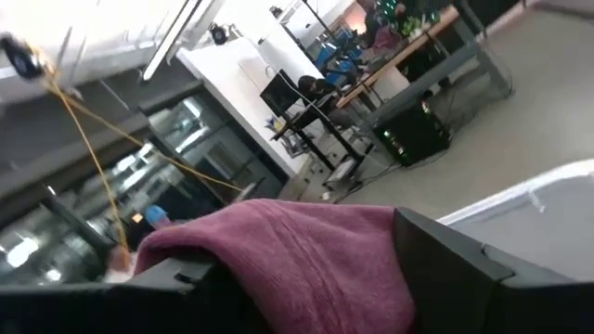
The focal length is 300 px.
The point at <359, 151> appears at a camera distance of 141.3in.
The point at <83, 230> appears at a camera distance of 117.8in.
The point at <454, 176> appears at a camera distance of 84.5in.
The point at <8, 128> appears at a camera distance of 115.6in.
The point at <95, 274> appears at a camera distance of 115.6in.
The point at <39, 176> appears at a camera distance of 113.5in.
